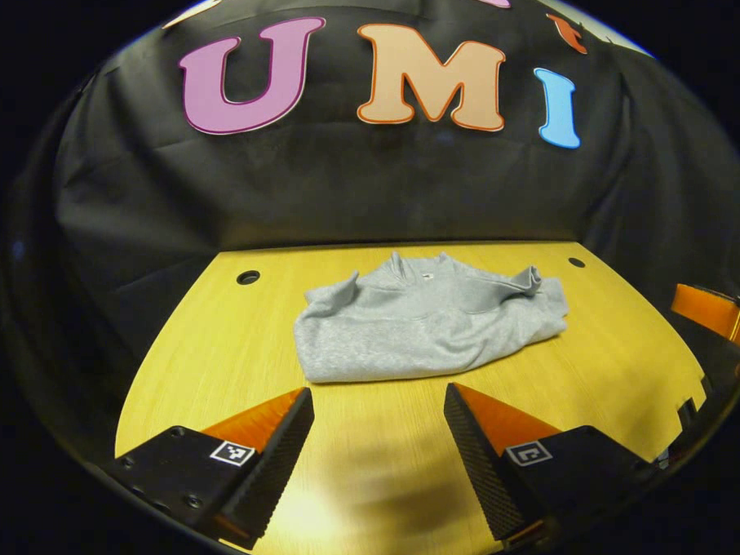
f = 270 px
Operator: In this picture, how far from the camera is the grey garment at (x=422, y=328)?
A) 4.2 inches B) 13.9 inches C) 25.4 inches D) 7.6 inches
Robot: B)
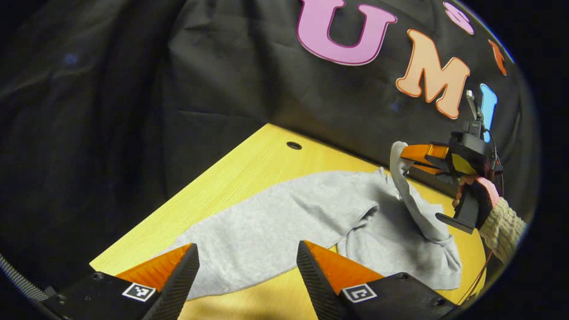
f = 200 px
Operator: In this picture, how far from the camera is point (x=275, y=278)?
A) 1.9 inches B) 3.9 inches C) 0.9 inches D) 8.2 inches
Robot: D)
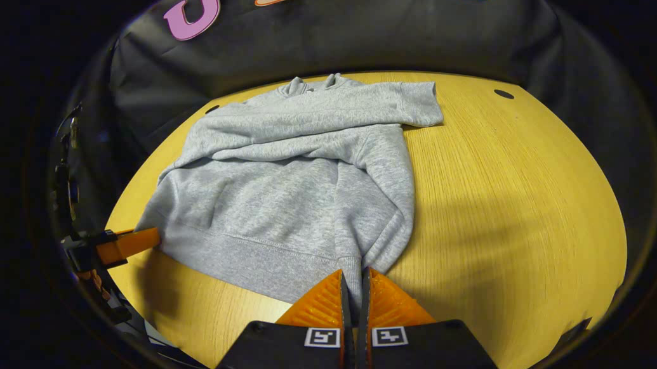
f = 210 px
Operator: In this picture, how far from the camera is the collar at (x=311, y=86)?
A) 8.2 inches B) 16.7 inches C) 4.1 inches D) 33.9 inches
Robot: B)
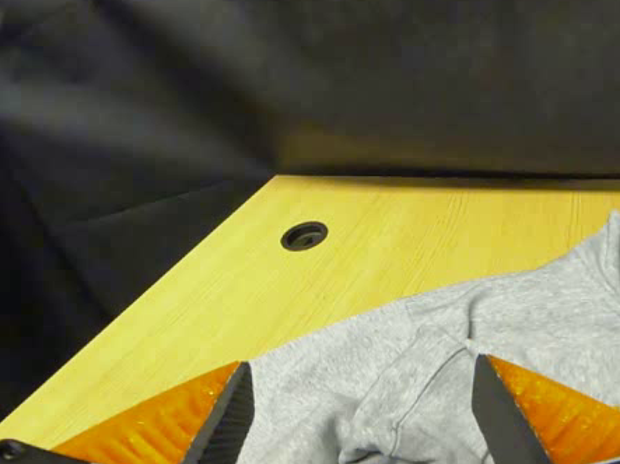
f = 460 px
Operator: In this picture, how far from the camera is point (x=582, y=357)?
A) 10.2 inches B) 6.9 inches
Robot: A)
